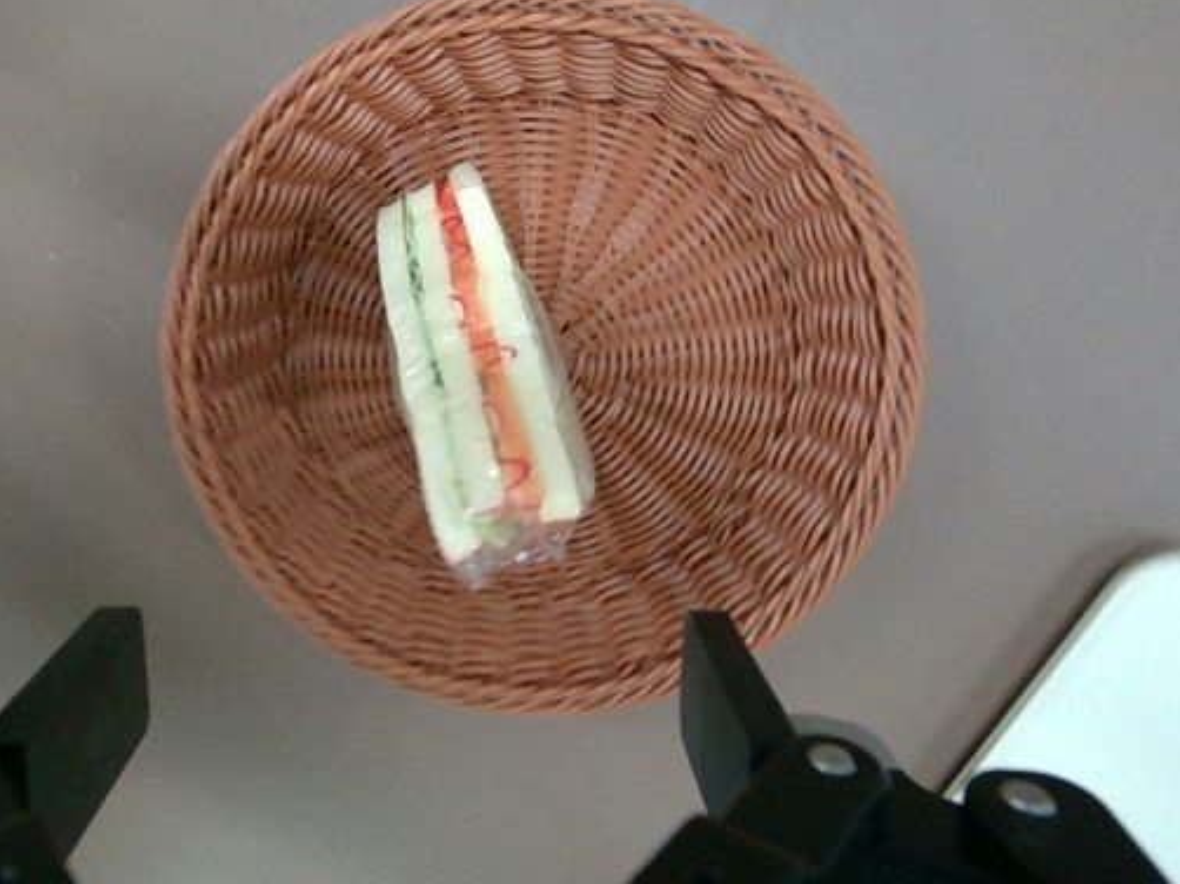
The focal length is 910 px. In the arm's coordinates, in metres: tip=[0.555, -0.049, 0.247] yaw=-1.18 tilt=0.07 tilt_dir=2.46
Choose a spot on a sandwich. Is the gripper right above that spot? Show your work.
Sandwich: pixel (480, 386)
Going straight down, the gripper lands at: (475, 404)
Gap right in the picture ≈ 0.001 m
Gap up in the picture ≈ 0.005 m
Picture right, in the arm's axes = (cos(yaw), sin(yaw)) = (cos(-1.18), sin(-1.18)) = (0.381, -0.925)
Picture up, in the arm's axes = (-sin(yaw), cos(yaw)) = (0.925, 0.381)
Move = gap right × picture right + gap up × picture up = 0.001 × (0.381, -0.925) + 0.005 × (0.925, 0.381) = (0.005, 0.001) m
New position = tip + move = (0.555, -0.049) + (0.005, 0.001) = (0.560, -0.048) m
Length of the move = √(0.005² + 0.001²) = 0.005 m
Lined up (within 0.02 m)? 0.005 < 0.02, so yes
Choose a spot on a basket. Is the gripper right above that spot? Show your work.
Basket: pixel (765, 224)
Going straight down, the gripper lands at: (475, 404)
Gap right in the picture ≈ 0.113 m
Gap up in the picture ≈ 0.052 m
Picture right, in the arm's axes = (cos(yaw), sin(yaw)) = (cos(-1.18), sin(-1.18)) = (0.381, -0.925)
Picture up, in the arm's axes = (-sin(yaw), cos(yaw)) = (0.925, 0.381)
Move = gap right × picture right + gap up × picture up = 0.113 × (0.381, -0.925) + 0.052 × (0.925, 0.381) = (0.091, -0.085) m
New position = tip + move = (0.555, -0.049) + (0.091, -0.085) = (0.646, -0.134) m
Length of the move = √(0.091² + (-0.085)²) = 0.125 m
Lined up (within 0.02 m)? 0.125 ≥ 0.02, so no
